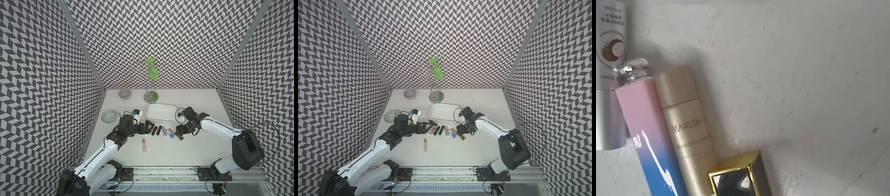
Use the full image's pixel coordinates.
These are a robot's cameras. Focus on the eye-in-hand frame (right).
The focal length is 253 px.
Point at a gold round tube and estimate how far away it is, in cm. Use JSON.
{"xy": [690, 133], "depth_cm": 13.3}
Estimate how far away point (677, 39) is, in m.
0.138
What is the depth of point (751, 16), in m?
0.124
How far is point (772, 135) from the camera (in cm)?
13.4
